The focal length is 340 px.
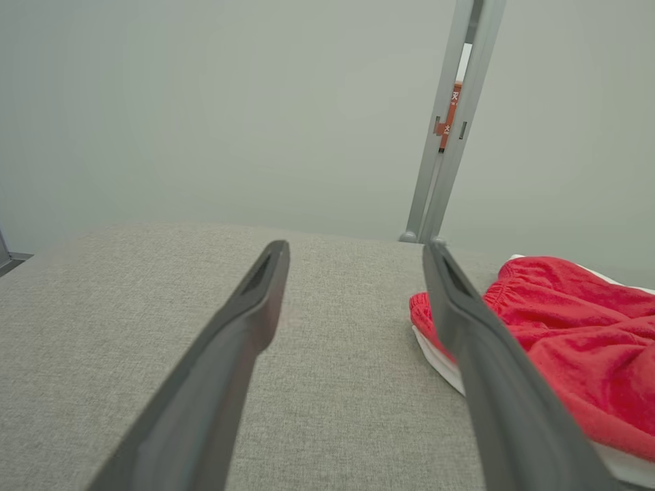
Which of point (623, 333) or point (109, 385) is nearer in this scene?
point (109, 385)

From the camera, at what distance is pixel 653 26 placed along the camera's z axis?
0.536m

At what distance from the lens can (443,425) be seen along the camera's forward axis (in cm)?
22.1

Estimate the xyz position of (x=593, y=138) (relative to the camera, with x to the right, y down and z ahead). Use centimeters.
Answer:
(55.0, -22.1, 64.1)

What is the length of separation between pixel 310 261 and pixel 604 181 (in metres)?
0.714

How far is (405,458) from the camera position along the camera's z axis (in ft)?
0.664

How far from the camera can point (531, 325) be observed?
11.32 inches

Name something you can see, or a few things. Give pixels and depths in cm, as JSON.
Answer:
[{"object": "shorts", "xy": [591, 341], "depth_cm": 25.4}]

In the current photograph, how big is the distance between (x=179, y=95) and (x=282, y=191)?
274 mm

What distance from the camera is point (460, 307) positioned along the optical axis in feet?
0.259

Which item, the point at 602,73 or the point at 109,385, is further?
the point at 602,73

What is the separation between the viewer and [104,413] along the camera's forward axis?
0.703ft

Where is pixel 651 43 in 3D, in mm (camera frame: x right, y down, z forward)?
(604, -377, 550)

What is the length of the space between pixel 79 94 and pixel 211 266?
56.9cm

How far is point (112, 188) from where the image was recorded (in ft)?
2.460

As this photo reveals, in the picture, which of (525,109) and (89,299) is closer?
(89,299)

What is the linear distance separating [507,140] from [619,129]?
0.231 metres

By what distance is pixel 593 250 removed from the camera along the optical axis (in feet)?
2.527
